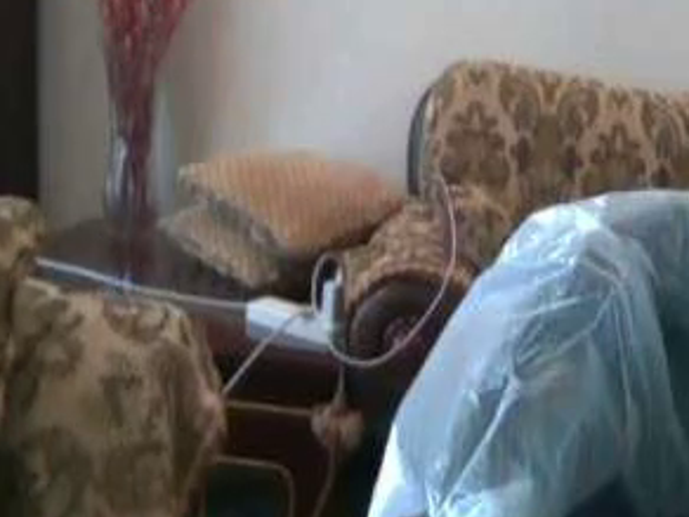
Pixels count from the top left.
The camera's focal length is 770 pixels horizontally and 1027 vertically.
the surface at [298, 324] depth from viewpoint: 59.0 inches
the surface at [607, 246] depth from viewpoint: 8.4 inches
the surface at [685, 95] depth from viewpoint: 81.0 inches
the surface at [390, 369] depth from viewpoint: 53.7 inches
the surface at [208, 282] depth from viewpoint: 68.7 inches
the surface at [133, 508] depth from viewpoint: 34.4 inches
